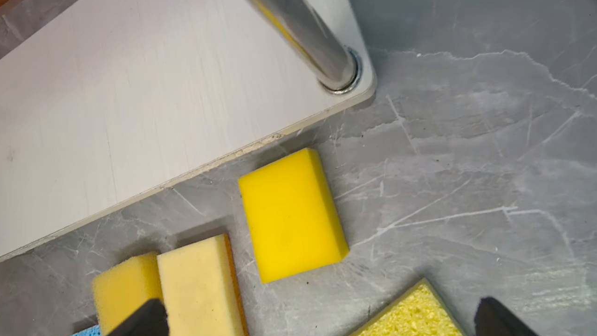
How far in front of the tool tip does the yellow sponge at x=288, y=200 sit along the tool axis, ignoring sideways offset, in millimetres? 140 millimetres
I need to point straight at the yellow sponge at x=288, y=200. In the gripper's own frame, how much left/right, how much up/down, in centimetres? Left by 2.3 centimetres and down by 6.9 centimetres
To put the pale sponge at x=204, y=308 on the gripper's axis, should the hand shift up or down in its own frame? Down
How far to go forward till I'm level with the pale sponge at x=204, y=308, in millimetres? 122 millimetres
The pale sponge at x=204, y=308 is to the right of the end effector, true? No
